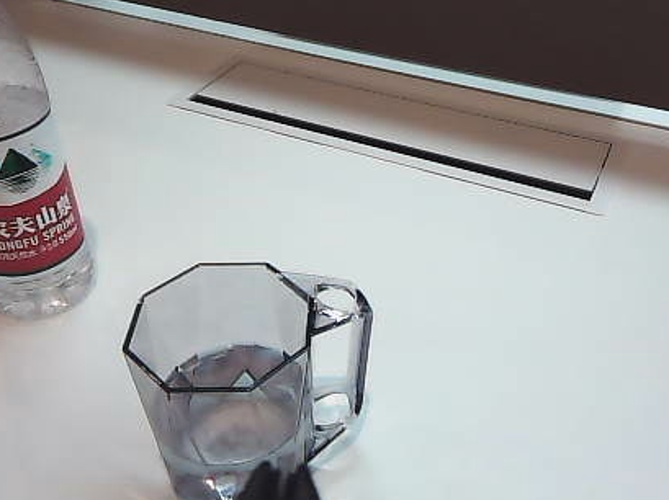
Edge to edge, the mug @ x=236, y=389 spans 0.106 m.
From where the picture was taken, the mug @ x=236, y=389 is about 0.289 m away.
